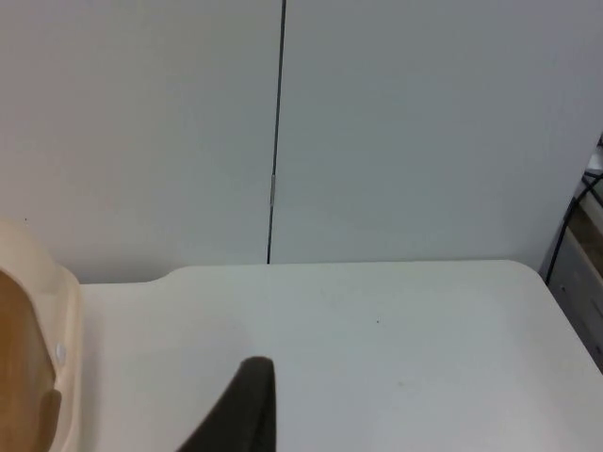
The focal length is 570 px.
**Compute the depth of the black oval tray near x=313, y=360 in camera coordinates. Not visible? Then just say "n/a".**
n/a

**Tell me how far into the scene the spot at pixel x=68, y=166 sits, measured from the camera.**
About 0.637 m.

